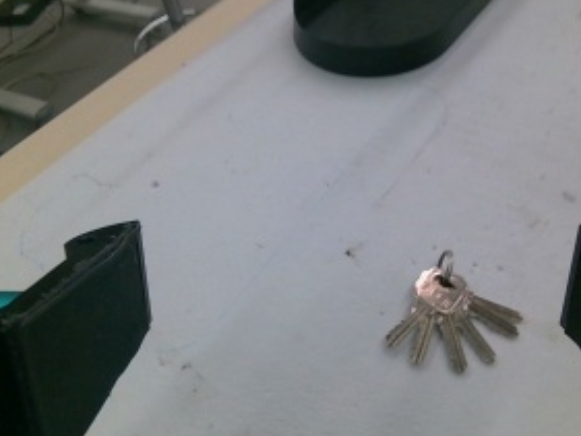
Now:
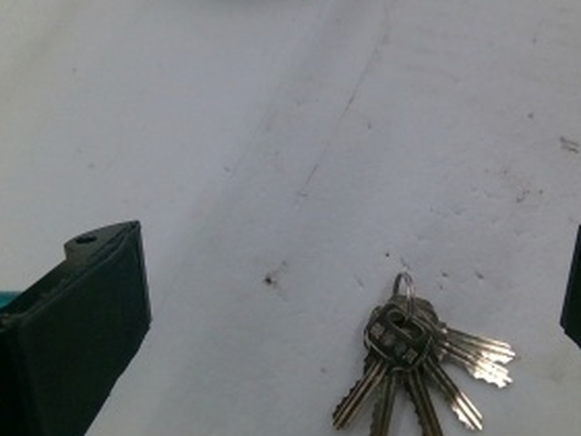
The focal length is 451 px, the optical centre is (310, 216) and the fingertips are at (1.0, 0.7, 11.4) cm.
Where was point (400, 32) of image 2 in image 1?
[454, 120]
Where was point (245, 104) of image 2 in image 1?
[343, 149]
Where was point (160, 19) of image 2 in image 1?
[291, 96]
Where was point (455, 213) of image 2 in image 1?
[485, 229]
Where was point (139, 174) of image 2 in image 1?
[265, 181]
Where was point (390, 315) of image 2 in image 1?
[434, 276]
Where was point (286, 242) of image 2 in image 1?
[363, 231]
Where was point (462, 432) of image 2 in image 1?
[480, 364]
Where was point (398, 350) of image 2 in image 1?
[437, 298]
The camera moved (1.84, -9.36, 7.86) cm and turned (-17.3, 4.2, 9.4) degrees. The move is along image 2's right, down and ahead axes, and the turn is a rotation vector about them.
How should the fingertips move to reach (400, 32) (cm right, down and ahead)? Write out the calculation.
In image 1: (454, 120)
Lens distortion: small
Corrected for the turn = (454, 120) rotated by (17.3, -4.2, -9.4) degrees = (403, -56)
Parallax in y = -56 - 32 = -88 px
Pixels from centre = -56 - 216 = -272 px
Depth = (focal length · move down - pixels from centre · move ahead) / parallax = (451 · (-9.36) - (-272) · 7.86) / (-88) = (-4221.36 - (-2137.92)) / (-88) = -2083.44 / (-88) = 23.7 cm
Right of the camera ≈ 4.7 cm
Down from the camera ≈ -9.8 cm
Offset = (right, down, depth) - fingertips = (4.7, -9.8, 23.7) - (1.0, 0.7, 11.4) = (3.7, -10.5, 12.3) cm
Would the fingertips close on that exact spot? no
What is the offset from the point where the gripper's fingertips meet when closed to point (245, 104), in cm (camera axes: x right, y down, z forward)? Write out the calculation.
In image 1: (343, 149)
Lens distortion: small
Corrected for the turn = (343, 149) rotated by (17.3, -4.2, -9.4) degrees = (287, -3)
Parallax in y = -3 - 104 = -107 px
Pixels from centre = -3 - 216 = -219 px
Depth = (focal length · move down - pixels from centre · move ahead) / parallax = (451 · (-9.36) - (-219) · 7.86) / (-107) = (-4221.36 - (-1721.34)) / (-107) = -2500.02 / (-107) = 23.4 cm
Right of the camera = (x - centre x) · depth / focal length = (245 - 310) · 23.4 / 451 = -3.4 cm
Down from the camera = (y - centre y) · depth / focal length = (104 - 216) · 23.4 / 451 = -5.8 cm
Offset = (right, down, depth) - fingertips = (-3.4, -5.8, 23.4) - (1.0, 0.7, 11.4) = (-4.4, -6.5, 12.0) cm
Would the fingertips close on that exact spot? no
